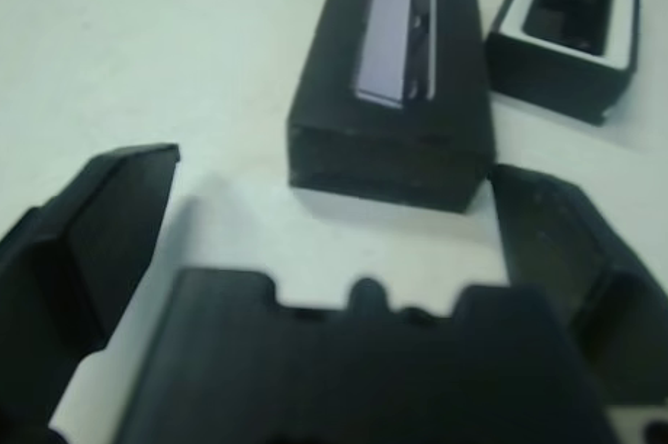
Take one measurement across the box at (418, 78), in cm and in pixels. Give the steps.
True size ≈ 5.5 cm
Edge pixels: (306, 61), (489, 89)
Size in pixels = √((489 − 306)² + (89 − 61)²) = 185 px
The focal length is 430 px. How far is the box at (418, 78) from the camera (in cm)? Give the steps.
Distance = focal length × true size ÷ size in pixels = 430 × 5.5 ÷ 185 = 12.8 cm
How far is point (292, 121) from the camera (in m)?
0.114
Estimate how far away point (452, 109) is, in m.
0.122
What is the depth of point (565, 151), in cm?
14.8
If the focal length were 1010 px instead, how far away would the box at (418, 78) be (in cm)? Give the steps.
Distance = focal length × true size ÷ size in pixels = 1010 × 5.5 ÷ 185 = 30.0 cm
